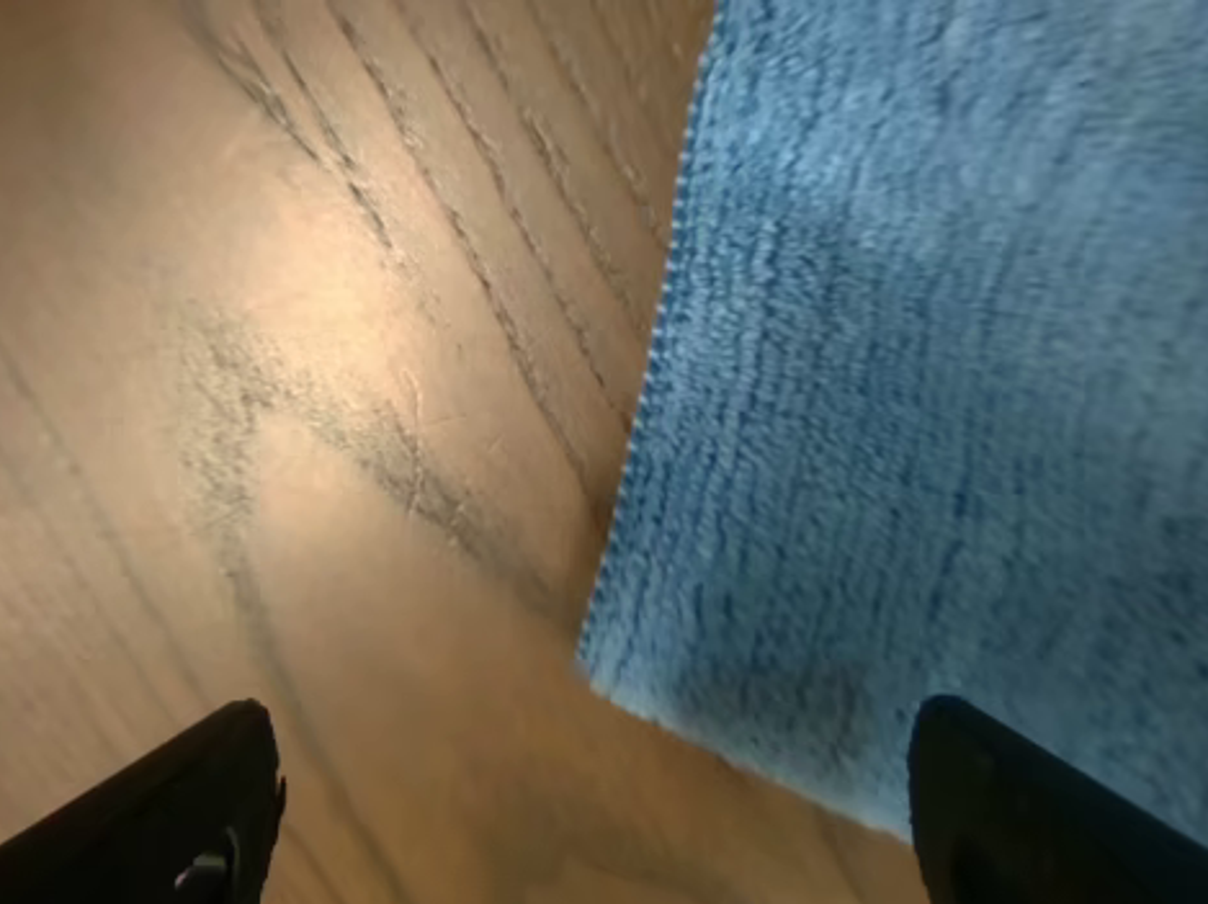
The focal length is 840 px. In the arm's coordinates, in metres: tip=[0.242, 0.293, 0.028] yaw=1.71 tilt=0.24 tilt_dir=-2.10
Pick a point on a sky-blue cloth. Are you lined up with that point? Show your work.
Sky-blue cloth: at (1021, 467)
Spot straight below the gripper: (632, 609)
Offset right in the picture ≈ 0.053 m
Offset up in the picture ≈ 0.029 m
Picture right, in the arm's axes = (cos(yaw), sin(yaw)) = (cos(1.71), sin(1.71)) = (-0.139, 0.990)
Picture up, in the arm's axes = (-sin(yaw), cos(yaw)) = (-0.990, -0.139)
Move = offset right × picture right + offset up × picture up = 0.053 × (-0.139, 0.990) + 0.029 × (-0.990, -0.139) = (-0.036, 0.048) m
Goal = tip + move = (0.242, 0.293) + (-0.036, 0.048) = (0.206, 0.341) m
Length of the move = √((-0.036)² + 0.048²) = 0.060 m
Lined up (within 0.02 m)? 0.060 ≥ 0.02, so no
